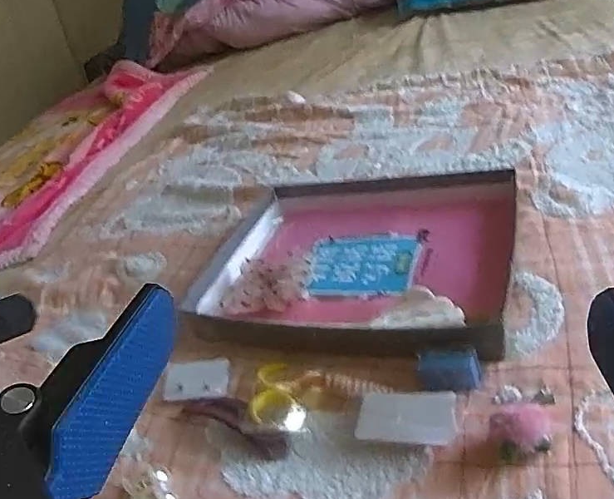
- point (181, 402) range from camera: 44 centimetres
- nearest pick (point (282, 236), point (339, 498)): point (339, 498)
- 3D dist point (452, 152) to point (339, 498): 47 centimetres
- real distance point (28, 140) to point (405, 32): 118 centimetres
